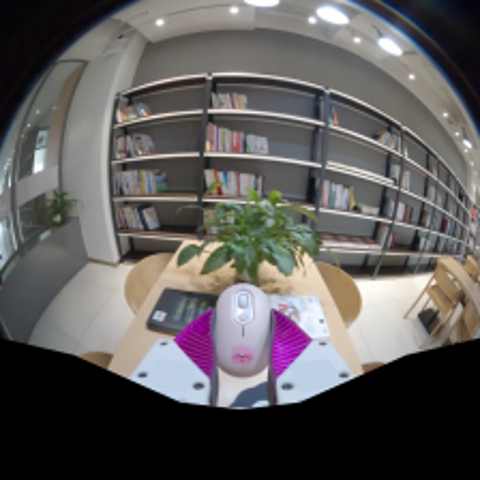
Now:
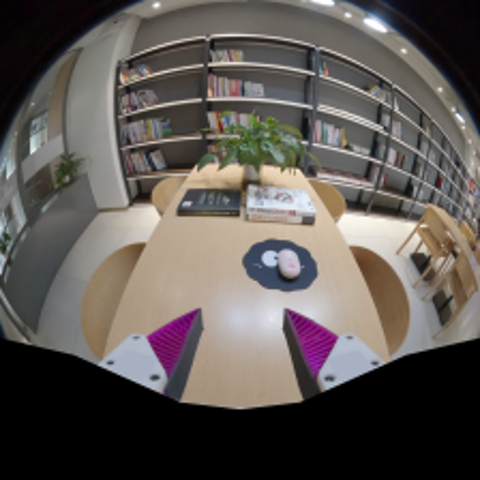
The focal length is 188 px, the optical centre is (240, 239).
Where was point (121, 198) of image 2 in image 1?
[111, 252]
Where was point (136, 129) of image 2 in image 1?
[129, 180]
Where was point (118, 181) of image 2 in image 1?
[109, 234]
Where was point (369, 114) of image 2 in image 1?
[378, 167]
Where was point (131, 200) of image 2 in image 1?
[122, 256]
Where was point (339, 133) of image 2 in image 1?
[348, 194]
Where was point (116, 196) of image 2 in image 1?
[107, 249]
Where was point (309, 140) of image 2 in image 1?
[316, 204]
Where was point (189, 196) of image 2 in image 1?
[164, 302]
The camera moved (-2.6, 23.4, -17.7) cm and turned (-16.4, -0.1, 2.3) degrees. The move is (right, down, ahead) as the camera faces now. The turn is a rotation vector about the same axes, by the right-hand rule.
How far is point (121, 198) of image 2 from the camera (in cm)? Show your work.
Same point in image 1: (111, 252)
Lens distortion: too large to triangulate
Depth by eye ≈ 209.9 cm
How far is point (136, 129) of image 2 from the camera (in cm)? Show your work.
Same point in image 1: (129, 180)
Lens distortion: too large to triangulate
Depth by eye ≈ 168.6 cm
